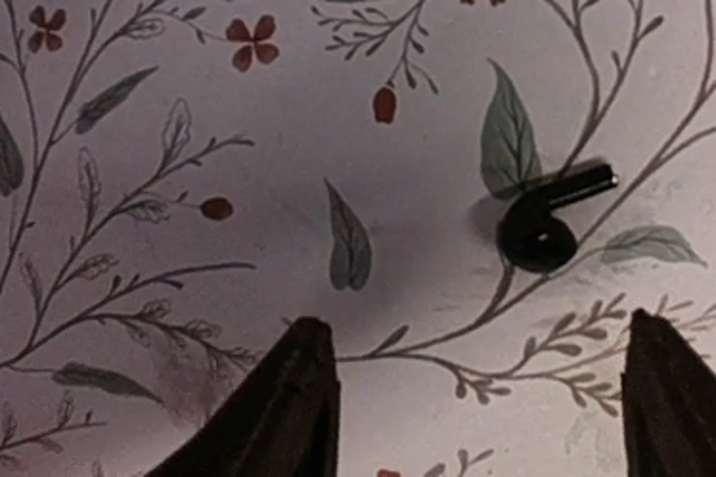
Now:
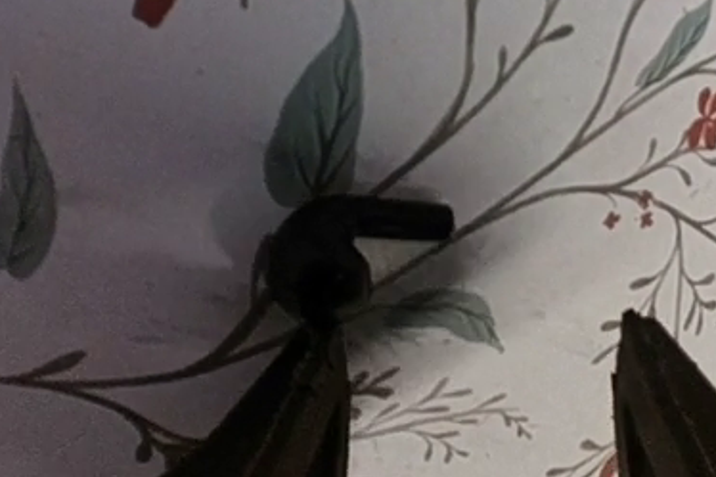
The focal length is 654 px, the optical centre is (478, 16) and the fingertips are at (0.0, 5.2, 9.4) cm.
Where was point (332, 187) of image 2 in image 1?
[531, 180]
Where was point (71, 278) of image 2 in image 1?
[387, 281]
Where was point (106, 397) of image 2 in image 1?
[426, 354]
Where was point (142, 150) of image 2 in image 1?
[407, 193]
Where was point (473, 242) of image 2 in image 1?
[648, 188]
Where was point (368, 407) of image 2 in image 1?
[611, 327]
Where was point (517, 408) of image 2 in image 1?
out of view
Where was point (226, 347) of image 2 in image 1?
[495, 303]
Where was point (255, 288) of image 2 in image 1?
[502, 258]
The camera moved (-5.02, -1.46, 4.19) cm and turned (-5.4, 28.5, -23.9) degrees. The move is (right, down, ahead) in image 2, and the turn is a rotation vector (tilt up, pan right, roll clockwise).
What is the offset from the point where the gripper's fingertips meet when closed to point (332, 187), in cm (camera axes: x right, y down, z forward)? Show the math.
Same point in image 1: (531, 180)
Lens distortion: small
Without the rotation = (531, 180) rotated by (5.4, -28.5, 23.9) degrees = (133, 67)
Disparity in x = 133 - 332 = -199 px
Pixels from centre = 133 - 478 = -345 px
Depth = (focal length * move right - pixels from centre * move ahead) / disparity = (654 * (-5.02) - (-345) * 4.19) / (-199) = (-3283.08 - (-1445.55)) / (-199) = -1837.53 / (-199) = 9.2 cm
Right of the camera = (x - centre x) * depth / focal length = (332 - 478) * 9.2 / 654 = -2.1 cm
Down from the camera = (y - centre y) * depth / focal length = (187 - 16) * 9.2 / 654 = 2.4 cm
Offset = (right, down, depth) - fingertips = (-2.1, 2.4, 9.2) - (0.0, 5.2, 9.4) = (-2.1, -2.8, -0.2) cm
Would the fingertips close on that exact spot? no
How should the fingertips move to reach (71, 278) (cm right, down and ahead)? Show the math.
Same point in image 1: (387, 281)
Lens distortion: too large to triangulate
Estimated depth ≈ 7.4 cm
Right of the camera ≈ -5.7 cm
Down from the camera ≈ 3.7 cm
Offset = (right, down, depth) - fingertips = (-5.7, 3.7, 7.4) - (0.0, 5.2, 9.4) = (-5.7, -1.5, -2.0) cm
Would the fingertips close on that exact spot? no
